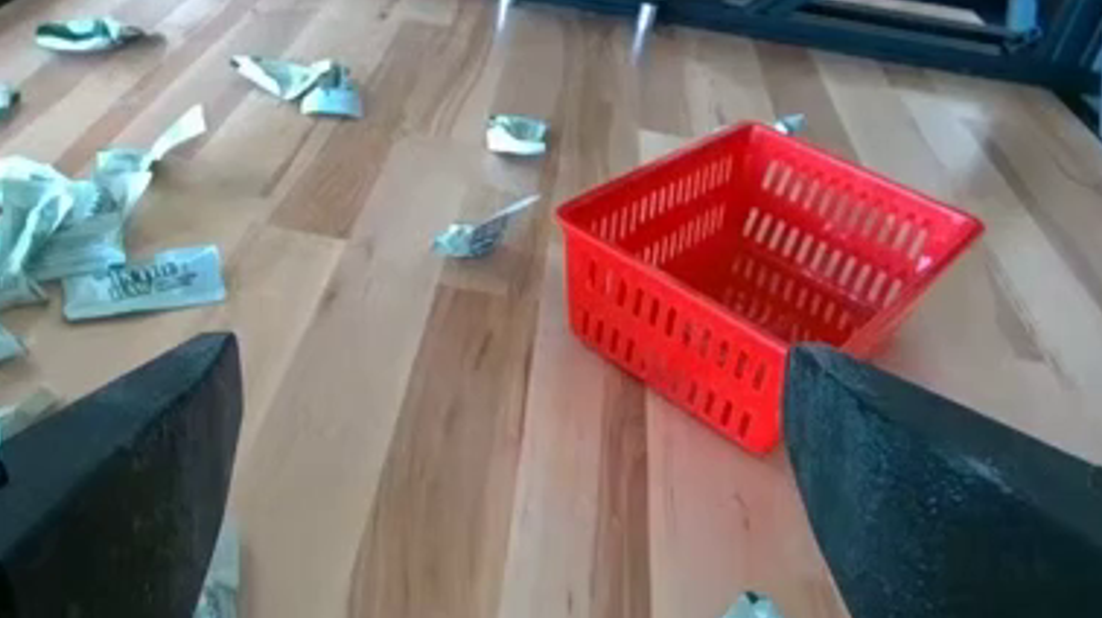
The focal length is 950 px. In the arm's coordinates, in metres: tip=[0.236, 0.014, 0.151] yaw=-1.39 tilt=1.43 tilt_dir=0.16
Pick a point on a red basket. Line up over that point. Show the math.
Red basket: at (747, 249)
Where the gripper would land: below the image
Error right in the image ≈ 0.153 m
Error up in the image ≈ 0.305 m
Image right, in the arm's axes = (cos(yaw), sin(yaw)) = (cos(-1.39), sin(-1.39)) = (0.180, -0.984)
Image up, in the arm's axes = (-sin(yaw), cos(yaw)) = (0.984, 0.180)
Move = error right × image right + error up × image up = 0.153 × (0.180, -0.984) + 0.305 × (0.984, 0.180) = (0.328, -0.096) m
Target = tip + move = (0.236, 0.014) + (0.328, -0.096) = (0.564, -0.082) m
Distance to move = √(0.328² + (-0.096)²) = 0.342 m
Lined up already (within 0.02 m)? 0.342 ≥ 0.02, so no
